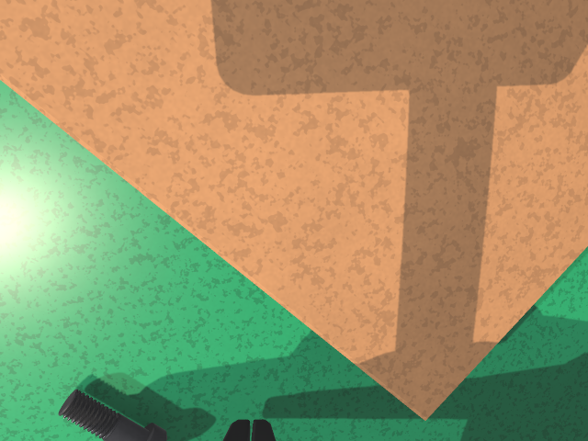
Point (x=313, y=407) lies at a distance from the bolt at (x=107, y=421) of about 5 centimetres.
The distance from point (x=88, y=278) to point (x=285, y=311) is 4 centimetres.
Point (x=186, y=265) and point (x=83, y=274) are 2 centimetres apart.
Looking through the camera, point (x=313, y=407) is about 11 centimetres away.
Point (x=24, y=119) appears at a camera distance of 9 centimetres.
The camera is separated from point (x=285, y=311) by 11 centimetres.
